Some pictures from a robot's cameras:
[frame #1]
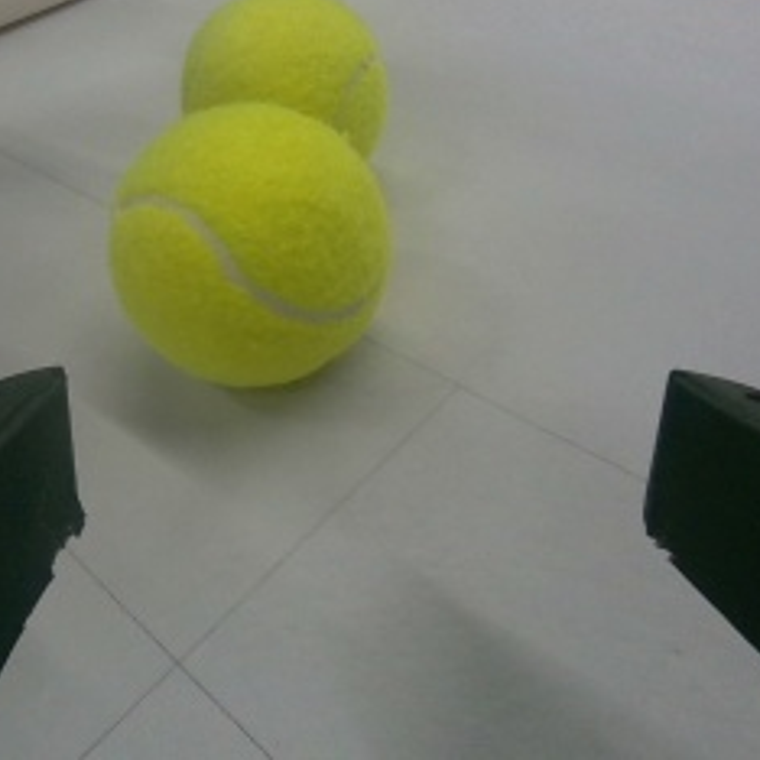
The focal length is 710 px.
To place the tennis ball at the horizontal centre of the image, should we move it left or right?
right
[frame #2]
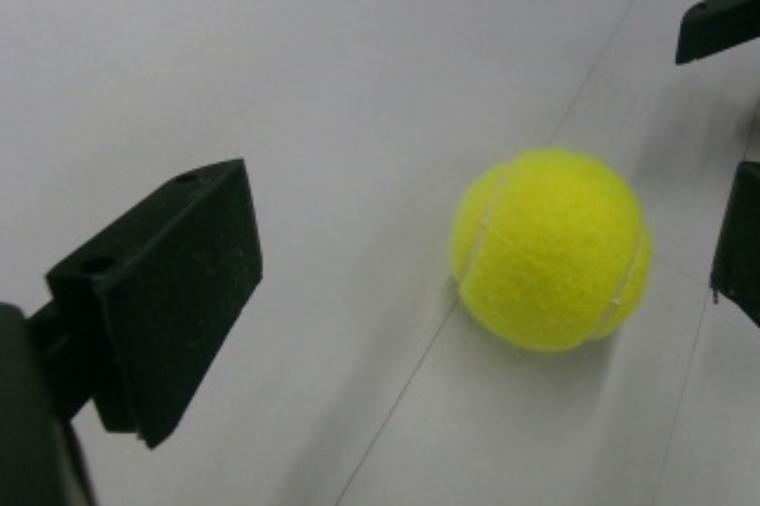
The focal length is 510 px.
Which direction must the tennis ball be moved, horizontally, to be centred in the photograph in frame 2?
left
